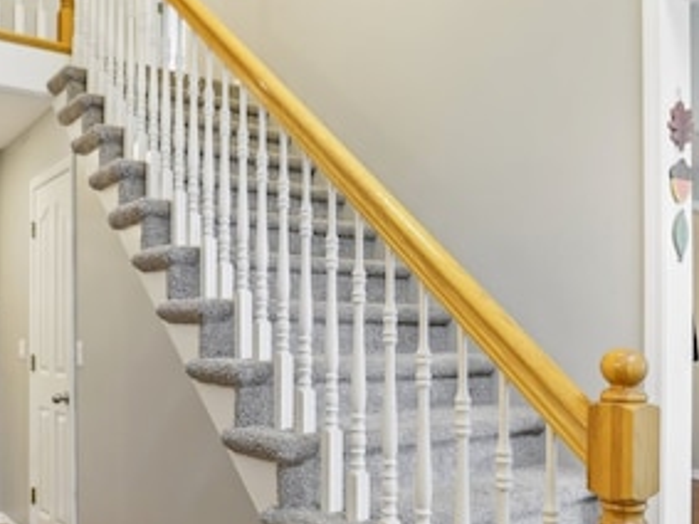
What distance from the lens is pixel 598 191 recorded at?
8.11 ft

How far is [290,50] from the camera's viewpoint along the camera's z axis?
4217 mm

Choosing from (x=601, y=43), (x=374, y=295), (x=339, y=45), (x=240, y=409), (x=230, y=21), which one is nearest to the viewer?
(x=240, y=409)

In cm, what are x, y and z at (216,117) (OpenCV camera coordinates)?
(-64, -68, 370)

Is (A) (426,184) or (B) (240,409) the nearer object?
(B) (240,409)

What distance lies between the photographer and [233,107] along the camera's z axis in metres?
3.95

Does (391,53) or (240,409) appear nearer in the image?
(240,409)

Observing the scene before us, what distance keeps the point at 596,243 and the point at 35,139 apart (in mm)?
3352

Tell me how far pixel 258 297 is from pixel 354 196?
0.52m

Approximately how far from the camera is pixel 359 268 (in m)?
1.86

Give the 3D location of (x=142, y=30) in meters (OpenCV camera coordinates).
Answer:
(-0.84, -0.93, 3.15)

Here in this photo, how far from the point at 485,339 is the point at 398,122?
6.72 feet

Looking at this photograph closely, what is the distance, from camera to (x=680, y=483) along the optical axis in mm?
2266

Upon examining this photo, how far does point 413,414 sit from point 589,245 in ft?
2.61

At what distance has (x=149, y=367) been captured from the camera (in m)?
3.01

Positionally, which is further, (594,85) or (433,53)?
(433,53)

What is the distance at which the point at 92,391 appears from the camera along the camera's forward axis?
3.58 metres

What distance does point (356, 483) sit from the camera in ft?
5.92

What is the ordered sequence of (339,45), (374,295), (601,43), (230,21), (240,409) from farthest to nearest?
(230,21) → (339,45) → (374,295) → (601,43) → (240,409)

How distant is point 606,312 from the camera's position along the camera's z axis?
7.97ft

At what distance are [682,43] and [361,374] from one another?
4.92 feet

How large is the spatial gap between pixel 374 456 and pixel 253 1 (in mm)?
3335

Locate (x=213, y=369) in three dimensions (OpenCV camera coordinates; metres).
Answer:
(-0.40, 0.32, 2.19)
